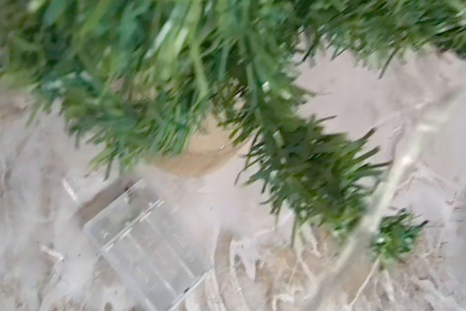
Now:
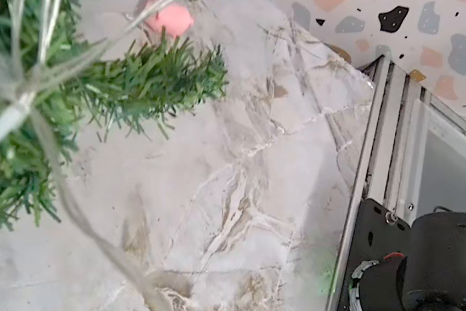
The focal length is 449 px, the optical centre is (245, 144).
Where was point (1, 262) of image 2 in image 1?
[190, 168]
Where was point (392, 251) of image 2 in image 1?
out of view
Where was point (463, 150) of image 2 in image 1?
out of view
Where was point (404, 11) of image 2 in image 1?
out of view
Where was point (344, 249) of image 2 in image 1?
out of view
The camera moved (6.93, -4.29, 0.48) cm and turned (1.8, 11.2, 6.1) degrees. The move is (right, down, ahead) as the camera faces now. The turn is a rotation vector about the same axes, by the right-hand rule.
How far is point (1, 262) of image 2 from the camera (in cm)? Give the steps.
Match in image 1: (190, 168)
Lens distortion: small, but non-square pixels can throw off triangulation
Estimated depth ≈ 31.9 cm
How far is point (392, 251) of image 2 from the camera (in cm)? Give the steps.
Match in image 1: out of view, so can't triangulate
Estimated depth ≈ 48.8 cm
